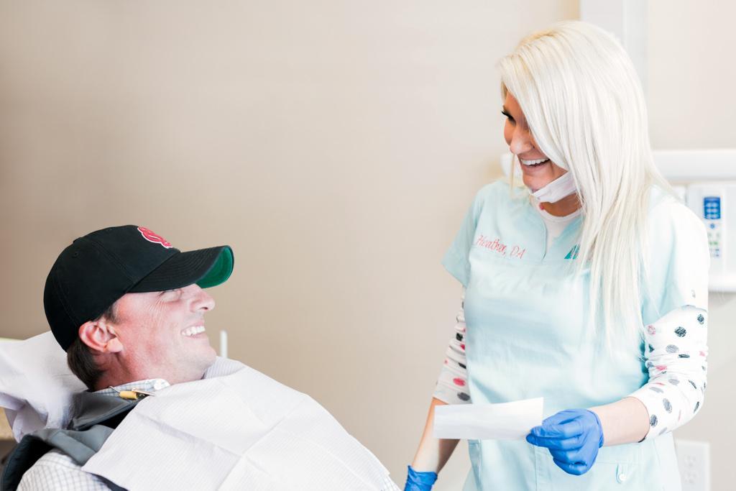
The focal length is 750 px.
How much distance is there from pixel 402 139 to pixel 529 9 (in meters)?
0.47

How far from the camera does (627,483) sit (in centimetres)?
126

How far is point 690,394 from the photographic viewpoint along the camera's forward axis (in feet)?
3.85

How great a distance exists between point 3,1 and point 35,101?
0.37m

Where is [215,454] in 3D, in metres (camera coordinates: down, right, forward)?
(0.32, -0.24, 1.16)

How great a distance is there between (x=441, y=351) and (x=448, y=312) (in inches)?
4.3

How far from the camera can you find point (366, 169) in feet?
6.96

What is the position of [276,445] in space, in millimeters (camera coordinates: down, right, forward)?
(323, -148, 1208)

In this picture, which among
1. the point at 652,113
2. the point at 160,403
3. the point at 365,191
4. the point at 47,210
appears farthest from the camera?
the point at 47,210

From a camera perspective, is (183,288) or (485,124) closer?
(183,288)

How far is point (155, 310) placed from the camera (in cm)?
132

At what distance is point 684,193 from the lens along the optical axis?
1.73m

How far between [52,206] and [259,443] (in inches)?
67.0

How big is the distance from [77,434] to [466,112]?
127cm

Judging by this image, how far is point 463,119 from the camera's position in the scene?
1.99 metres

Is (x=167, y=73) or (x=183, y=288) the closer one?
(x=183, y=288)

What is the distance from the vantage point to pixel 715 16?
1.71 meters

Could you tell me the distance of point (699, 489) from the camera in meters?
1.79

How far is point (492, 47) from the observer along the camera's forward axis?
1.94m

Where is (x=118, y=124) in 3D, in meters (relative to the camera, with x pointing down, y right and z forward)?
(-0.40, -0.82, 2.45)

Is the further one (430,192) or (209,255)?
(430,192)

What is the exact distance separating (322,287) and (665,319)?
118 cm

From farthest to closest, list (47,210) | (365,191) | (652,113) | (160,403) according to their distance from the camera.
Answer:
(47,210) > (365,191) > (652,113) > (160,403)
